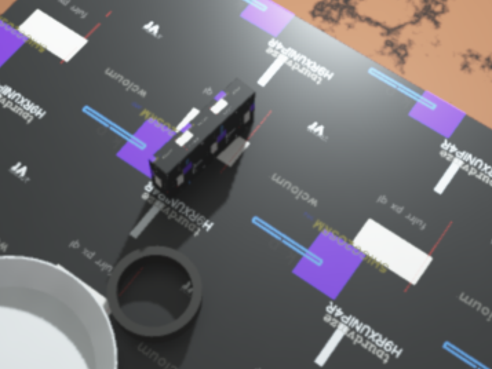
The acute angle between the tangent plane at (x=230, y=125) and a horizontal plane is 89 degrees.
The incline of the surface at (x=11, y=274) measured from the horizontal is 40 degrees.
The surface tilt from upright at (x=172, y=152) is 90 degrees.
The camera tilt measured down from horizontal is 63 degrees.
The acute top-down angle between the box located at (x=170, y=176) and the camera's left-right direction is 48 degrees.
